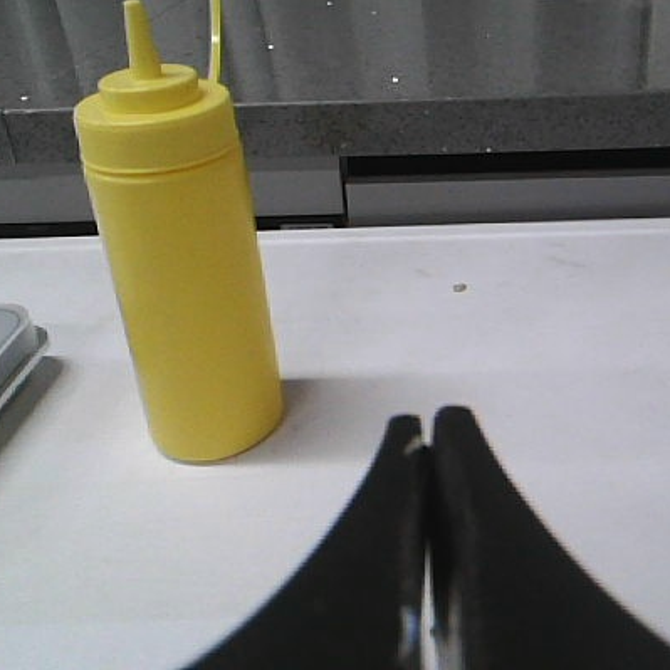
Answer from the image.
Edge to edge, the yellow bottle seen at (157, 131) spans 6 cm.
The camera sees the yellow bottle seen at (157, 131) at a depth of 30 cm.
